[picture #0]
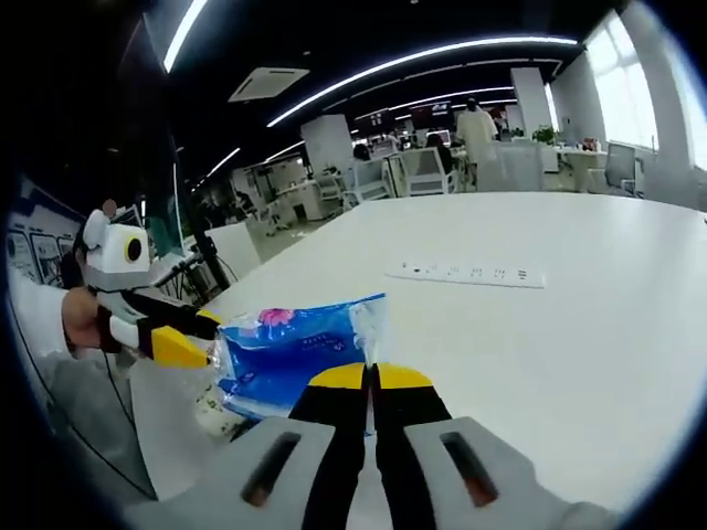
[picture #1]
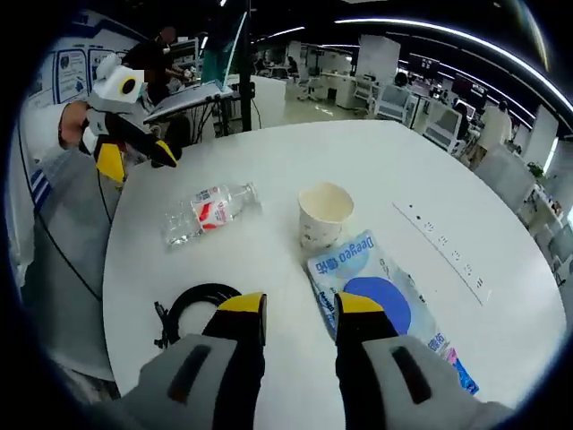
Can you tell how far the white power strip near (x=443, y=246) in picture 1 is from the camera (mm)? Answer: 273 mm
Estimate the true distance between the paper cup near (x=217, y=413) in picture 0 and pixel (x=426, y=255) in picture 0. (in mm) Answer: 461 mm
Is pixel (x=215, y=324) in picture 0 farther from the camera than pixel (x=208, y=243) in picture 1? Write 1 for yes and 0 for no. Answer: 0
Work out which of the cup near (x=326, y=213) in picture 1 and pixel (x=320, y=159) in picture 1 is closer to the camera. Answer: the cup near (x=326, y=213) in picture 1
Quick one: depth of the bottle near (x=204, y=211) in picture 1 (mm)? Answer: 245 mm
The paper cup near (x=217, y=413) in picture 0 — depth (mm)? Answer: 176 mm
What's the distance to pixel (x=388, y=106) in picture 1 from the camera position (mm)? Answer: 2271 mm
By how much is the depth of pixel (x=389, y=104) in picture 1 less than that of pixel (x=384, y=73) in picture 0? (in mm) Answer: 1551 mm
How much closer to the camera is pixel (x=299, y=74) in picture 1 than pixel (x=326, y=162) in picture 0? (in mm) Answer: 1027 mm
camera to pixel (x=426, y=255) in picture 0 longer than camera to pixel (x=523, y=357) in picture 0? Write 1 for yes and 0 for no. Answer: 1
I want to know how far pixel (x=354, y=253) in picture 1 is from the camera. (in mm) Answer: 243 mm
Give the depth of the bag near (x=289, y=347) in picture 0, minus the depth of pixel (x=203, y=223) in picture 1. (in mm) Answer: -108 mm
